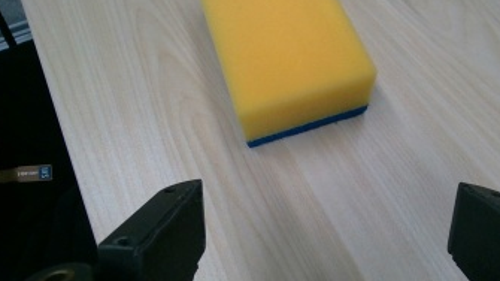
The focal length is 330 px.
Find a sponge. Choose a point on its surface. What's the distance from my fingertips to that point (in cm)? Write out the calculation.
Where the fingertips would meet: pixel (320, 192), depth ~ 11.2 cm
Sponge: pixel (299, 69), depth ~ 15.3 cm
Ahead = object depth - fingertip depth = 15.3 - 11.2 = 4.1 cm
Right of the fingertips ~ -0.7 cm
Down from the fingertips ~ -5.5 cm
Distance = sqrt(ahead**2 + right**2 + down**2) = sqrt(4.1**2 + (-0.7)**2 + (-5.5)**2) = 6.9 cm
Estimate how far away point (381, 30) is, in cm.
20.3
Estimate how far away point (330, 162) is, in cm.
17.3
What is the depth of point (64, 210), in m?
0.27
